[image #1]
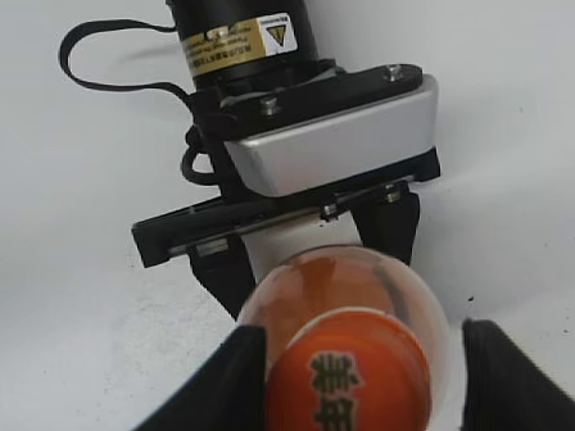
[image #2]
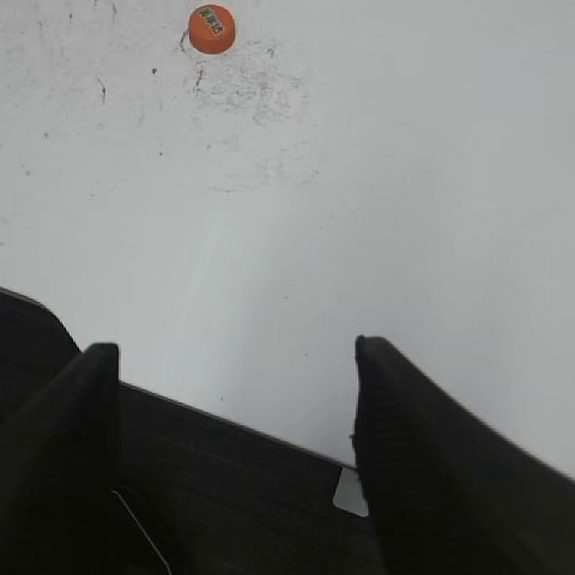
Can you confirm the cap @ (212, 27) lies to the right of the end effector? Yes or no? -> No.
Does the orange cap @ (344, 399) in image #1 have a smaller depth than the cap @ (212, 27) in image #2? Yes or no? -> Yes.
